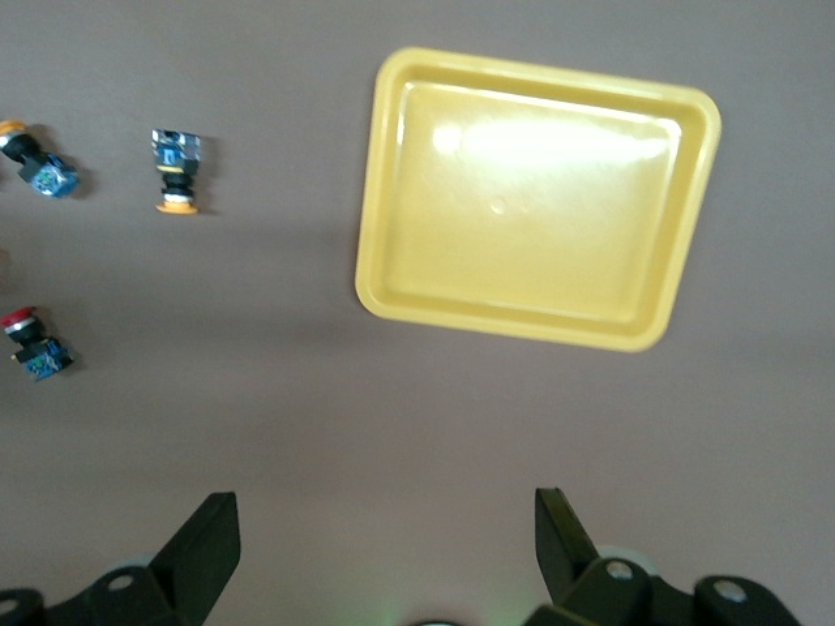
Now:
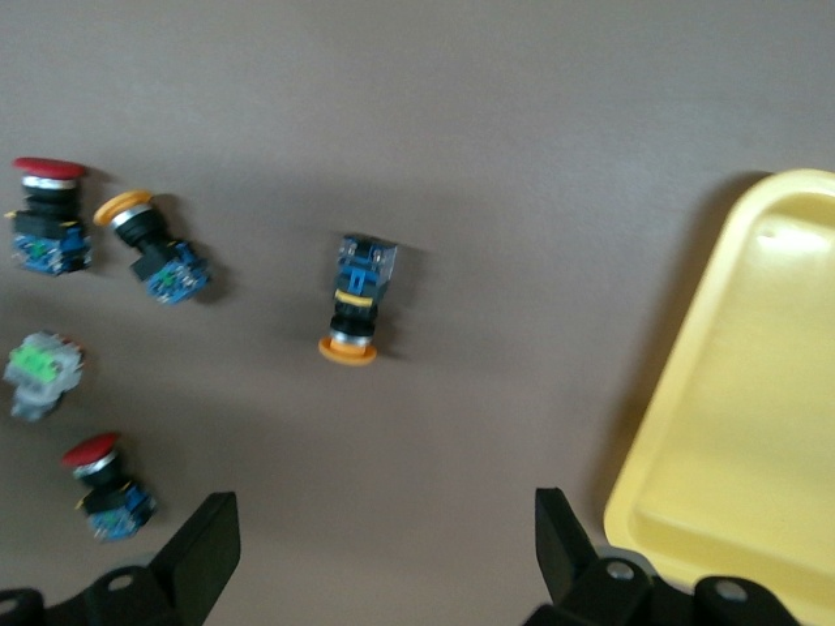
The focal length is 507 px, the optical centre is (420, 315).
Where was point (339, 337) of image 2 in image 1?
[167, 198]
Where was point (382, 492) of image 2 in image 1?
[226, 311]
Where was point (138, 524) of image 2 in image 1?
[60, 367]
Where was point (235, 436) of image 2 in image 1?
[119, 291]
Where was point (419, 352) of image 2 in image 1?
[228, 207]
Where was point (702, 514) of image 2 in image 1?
[425, 284]
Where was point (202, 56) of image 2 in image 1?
[41, 24]
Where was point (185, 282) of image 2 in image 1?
[59, 179]
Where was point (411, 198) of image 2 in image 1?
[201, 104]
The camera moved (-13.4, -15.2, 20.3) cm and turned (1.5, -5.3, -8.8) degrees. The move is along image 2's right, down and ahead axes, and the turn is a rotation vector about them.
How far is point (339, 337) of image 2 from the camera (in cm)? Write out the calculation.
Same point in image 1: (167, 198)
Lens distortion: small
Corrected for the turn = (167, 198) rotated by (-1.5, 5.3, 8.8) degrees = (243, 184)
Parallax in y = 184 - 337 = -153 px
Pixels from centre = 184 - 315 = -131 px
Depth = (focal length * move down - pixels from centre * move ahead) / parallax = (507 * (-15.2) - (-131) * 20.3) / (-153) = (-7706.4 - (-2659.3)) / (-153) = -5047.1 / (-153) = 33.0 cm
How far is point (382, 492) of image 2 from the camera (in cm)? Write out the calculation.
Same point in image 1: (226, 311)
Lens distortion: small
Corrected for the turn = (226, 311) rotated by (-1.5, 5.3, 8.8) degrees = (280, 299)
Parallax in y = 299 - 492 = -193 px
Pixels from centre = 299 - 315 = -16 px
Depth = (focal length * move down - pixels from centre * move ahead) / parallax = (507 * (-15.2) - (-16) * 20.3) / (-193) = (-7706.4 - (-324.8)) / (-193) = -7381.6 / (-193) = 38.2 cm
